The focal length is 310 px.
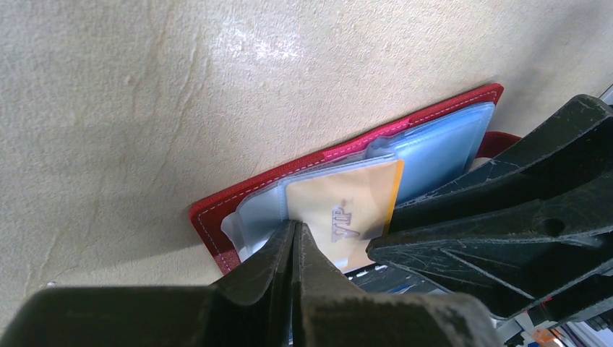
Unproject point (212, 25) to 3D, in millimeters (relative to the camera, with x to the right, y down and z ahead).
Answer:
(-25, -38, 79)

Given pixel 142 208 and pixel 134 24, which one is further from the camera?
pixel 142 208

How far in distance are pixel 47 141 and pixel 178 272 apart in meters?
0.079

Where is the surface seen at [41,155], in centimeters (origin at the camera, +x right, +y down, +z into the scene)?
(-7.0, -0.5, 7.9)

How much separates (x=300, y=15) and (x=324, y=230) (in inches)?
3.88

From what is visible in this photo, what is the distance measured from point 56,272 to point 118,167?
0.049 metres

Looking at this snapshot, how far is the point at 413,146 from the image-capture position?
141 mm

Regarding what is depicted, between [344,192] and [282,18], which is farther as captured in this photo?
[344,192]

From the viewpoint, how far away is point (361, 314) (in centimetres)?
3.1

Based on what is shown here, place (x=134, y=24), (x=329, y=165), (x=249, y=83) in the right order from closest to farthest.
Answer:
(x=134, y=24), (x=249, y=83), (x=329, y=165)

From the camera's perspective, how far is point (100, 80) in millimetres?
75

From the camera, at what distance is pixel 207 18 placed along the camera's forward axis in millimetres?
77

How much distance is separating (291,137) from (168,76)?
1.90 inches

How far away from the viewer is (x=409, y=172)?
15.3 cm

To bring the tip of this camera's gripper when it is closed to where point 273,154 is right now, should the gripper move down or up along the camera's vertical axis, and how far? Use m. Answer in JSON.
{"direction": "up", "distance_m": 0.033}

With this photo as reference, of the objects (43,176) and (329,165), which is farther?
(329,165)

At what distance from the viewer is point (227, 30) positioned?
0.267 ft

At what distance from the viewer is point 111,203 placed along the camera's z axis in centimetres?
9.9

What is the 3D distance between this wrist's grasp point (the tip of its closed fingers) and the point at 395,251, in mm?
53

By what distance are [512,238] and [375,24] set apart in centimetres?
10.3

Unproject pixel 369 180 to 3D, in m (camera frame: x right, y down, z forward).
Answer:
(0.026, 0.002, 0.141)

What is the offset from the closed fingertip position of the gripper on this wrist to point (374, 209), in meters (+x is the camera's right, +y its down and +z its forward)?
(0.040, -0.008, 0.007)

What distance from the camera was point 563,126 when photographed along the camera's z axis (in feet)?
0.468

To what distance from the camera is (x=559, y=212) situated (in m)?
0.124

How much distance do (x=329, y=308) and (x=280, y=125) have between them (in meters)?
0.086

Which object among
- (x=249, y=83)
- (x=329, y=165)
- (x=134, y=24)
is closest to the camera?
(x=134, y=24)

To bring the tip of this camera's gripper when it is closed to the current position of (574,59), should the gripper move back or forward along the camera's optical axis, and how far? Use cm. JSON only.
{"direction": "forward", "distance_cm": 3.5}
